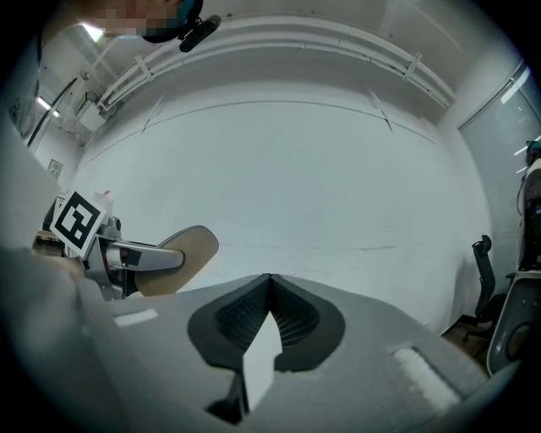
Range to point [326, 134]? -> Close to 709 millimetres.
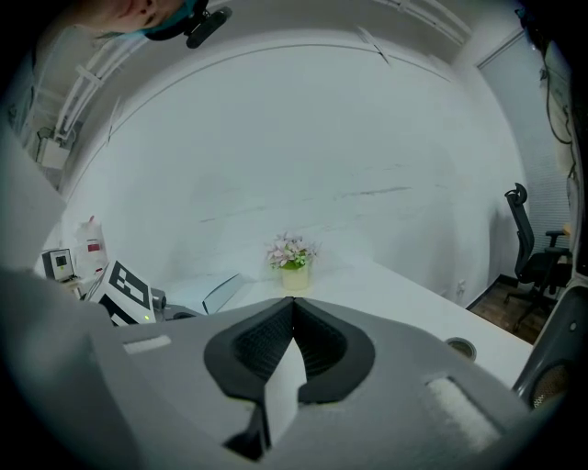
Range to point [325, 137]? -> Close to 523 millimetres.
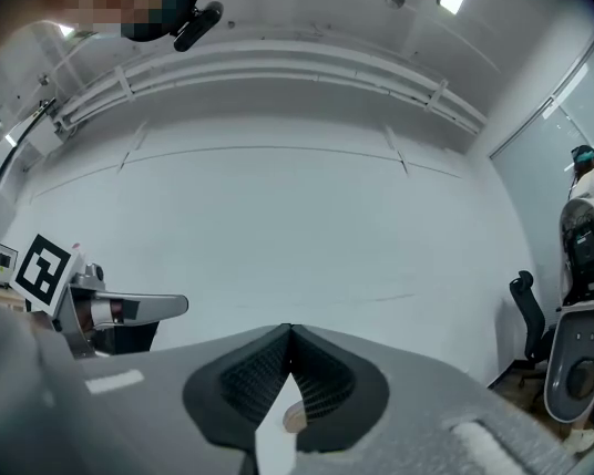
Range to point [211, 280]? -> Close to 774 millimetres.
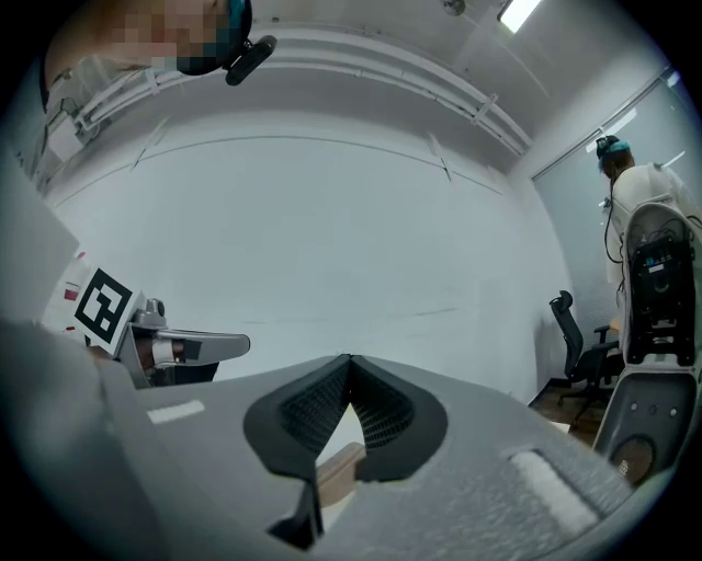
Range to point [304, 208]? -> Close to 711 millimetres.
